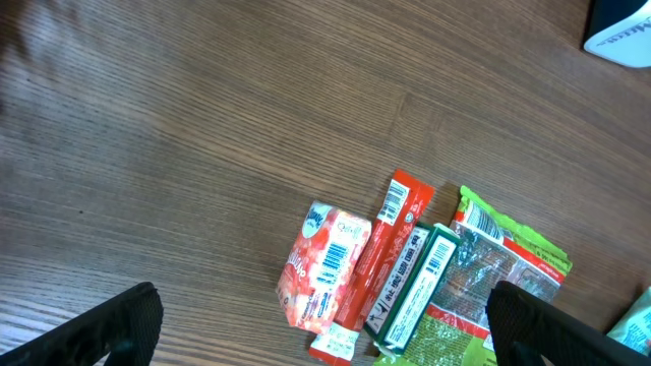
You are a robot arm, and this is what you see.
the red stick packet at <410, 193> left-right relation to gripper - Right
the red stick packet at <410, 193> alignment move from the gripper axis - Right by 6.5 cm / down by 4.6 cm
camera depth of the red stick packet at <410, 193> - 25.4 cm
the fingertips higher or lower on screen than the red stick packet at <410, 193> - Lower
